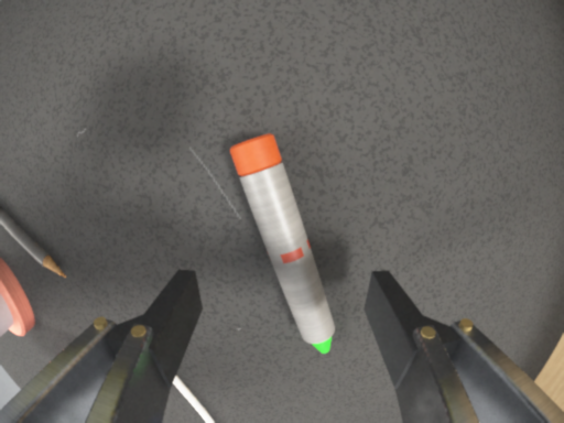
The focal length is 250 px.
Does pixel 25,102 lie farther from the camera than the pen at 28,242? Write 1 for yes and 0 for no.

0

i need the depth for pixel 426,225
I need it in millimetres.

That's 114 millimetres.

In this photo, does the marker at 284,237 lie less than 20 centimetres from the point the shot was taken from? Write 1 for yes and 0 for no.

1

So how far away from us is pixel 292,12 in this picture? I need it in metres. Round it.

Around 0.09 metres.

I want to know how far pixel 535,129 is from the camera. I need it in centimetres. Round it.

Looks like 10 centimetres.

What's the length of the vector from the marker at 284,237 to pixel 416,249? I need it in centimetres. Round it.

Around 7 centimetres.

